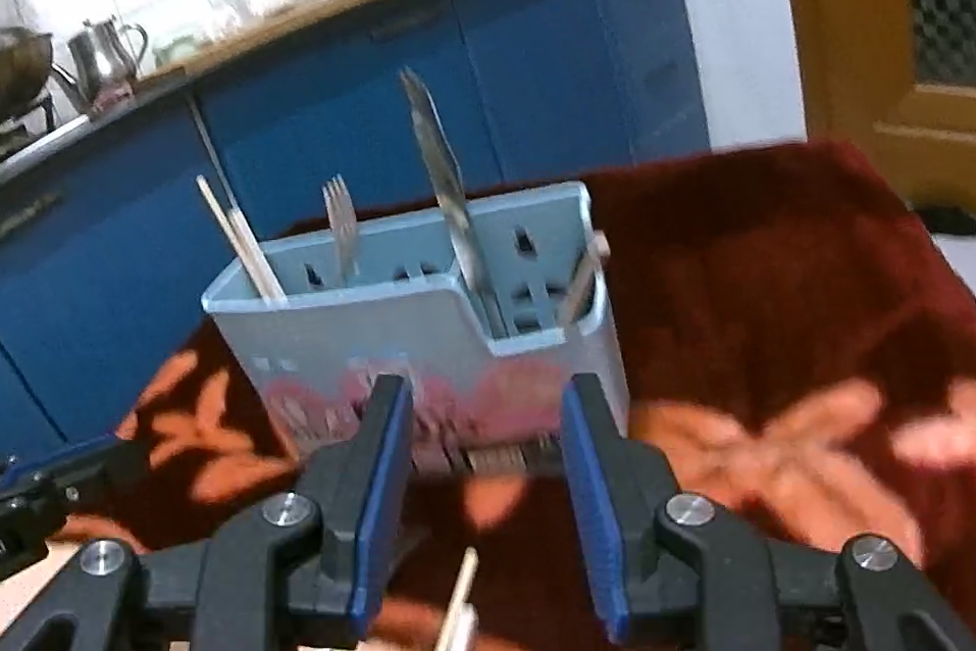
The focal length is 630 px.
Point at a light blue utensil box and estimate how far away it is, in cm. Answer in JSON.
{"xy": [313, 352], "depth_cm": 27.8}
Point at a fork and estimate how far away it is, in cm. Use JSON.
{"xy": [336, 195], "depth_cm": 29.5}
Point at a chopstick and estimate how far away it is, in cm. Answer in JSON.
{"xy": [471, 559], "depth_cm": 24.2}
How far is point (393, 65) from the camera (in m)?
0.945
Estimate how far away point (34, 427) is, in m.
0.638
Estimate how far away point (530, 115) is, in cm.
117.0
